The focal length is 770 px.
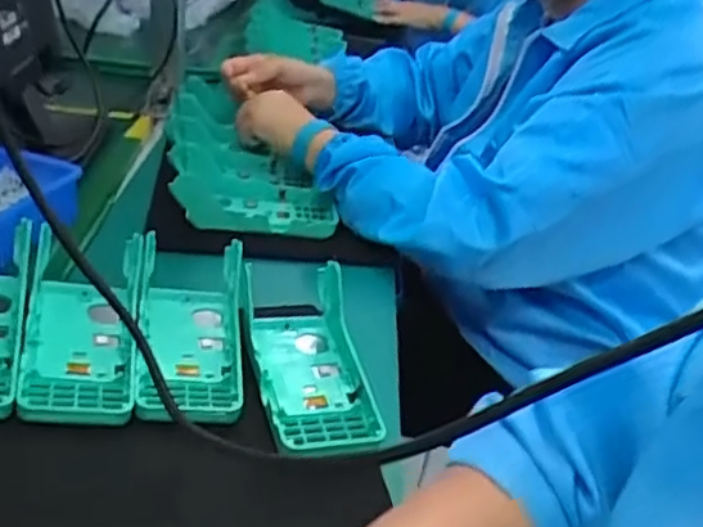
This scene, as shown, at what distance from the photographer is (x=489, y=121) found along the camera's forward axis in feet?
3.002

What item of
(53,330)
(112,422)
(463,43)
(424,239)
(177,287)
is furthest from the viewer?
(463,43)

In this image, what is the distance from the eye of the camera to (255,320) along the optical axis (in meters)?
0.617

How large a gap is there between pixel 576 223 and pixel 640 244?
0.374 feet

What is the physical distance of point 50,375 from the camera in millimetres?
520

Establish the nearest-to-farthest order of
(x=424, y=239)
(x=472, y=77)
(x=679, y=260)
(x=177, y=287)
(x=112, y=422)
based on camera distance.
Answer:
1. (x=112, y=422)
2. (x=177, y=287)
3. (x=424, y=239)
4. (x=679, y=260)
5. (x=472, y=77)

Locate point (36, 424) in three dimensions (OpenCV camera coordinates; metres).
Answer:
(-0.200, 0.103, 0.480)

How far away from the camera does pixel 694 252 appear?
86.2 cm

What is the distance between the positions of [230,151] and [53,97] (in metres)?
0.243

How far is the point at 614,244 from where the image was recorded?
0.799 m

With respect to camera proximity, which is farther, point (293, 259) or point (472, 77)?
point (472, 77)

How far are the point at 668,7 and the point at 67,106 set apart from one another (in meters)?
0.700

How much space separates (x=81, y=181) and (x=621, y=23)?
54.3cm

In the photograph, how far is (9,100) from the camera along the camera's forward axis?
79.6cm

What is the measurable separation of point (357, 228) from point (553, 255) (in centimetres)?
19.5

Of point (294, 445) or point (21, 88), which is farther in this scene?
point (21, 88)

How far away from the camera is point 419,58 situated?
3.780 ft

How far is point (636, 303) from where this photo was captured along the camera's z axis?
863mm

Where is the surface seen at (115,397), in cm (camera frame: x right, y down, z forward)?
(-15.9, 9.0, 51.1)

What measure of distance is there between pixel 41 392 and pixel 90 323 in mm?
85

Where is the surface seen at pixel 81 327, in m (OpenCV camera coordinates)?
(-0.203, 0.048, 0.571)

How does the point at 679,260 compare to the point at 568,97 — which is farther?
the point at 679,260

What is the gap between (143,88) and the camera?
3.608 ft
